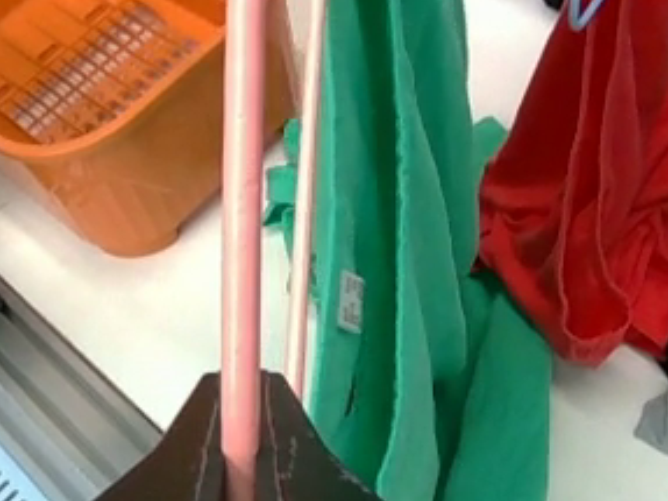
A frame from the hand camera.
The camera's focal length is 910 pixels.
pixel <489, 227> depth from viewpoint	64.8 cm
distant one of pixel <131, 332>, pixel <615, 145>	pixel <131, 332>
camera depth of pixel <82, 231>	71.9 cm
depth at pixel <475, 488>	57.2 cm
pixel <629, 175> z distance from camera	54.7 cm
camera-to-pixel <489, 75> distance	80.6 cm
